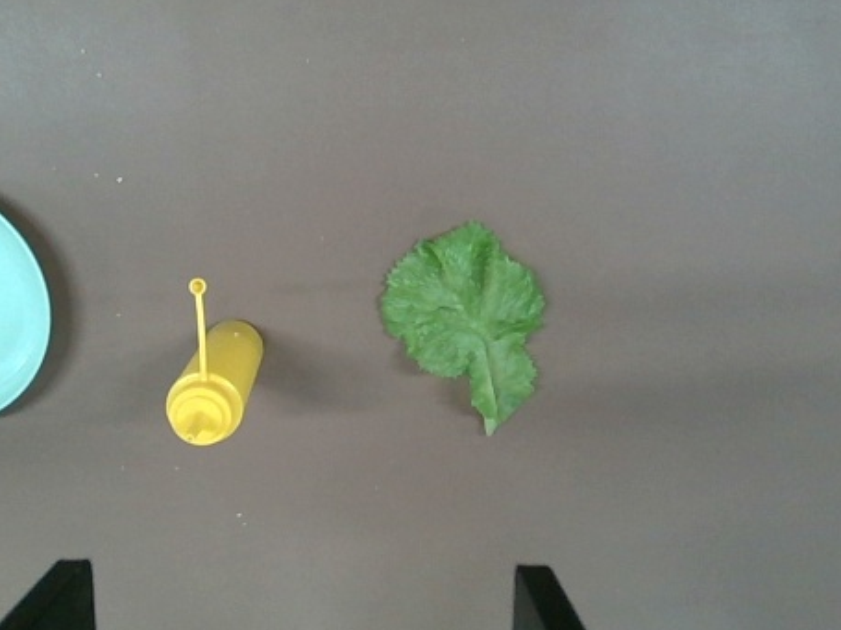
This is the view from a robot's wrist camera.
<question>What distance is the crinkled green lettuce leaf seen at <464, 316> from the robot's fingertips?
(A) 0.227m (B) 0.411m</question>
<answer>B</answer>
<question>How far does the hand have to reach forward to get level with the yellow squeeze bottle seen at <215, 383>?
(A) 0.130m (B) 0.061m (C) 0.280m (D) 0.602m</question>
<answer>C</answer>
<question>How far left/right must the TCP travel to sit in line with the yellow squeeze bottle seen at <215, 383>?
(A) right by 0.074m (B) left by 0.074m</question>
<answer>B</answer>
